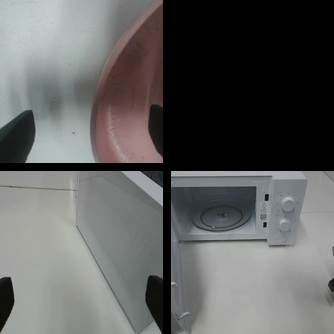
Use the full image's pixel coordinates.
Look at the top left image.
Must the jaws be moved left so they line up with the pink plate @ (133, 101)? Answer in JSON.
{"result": false}

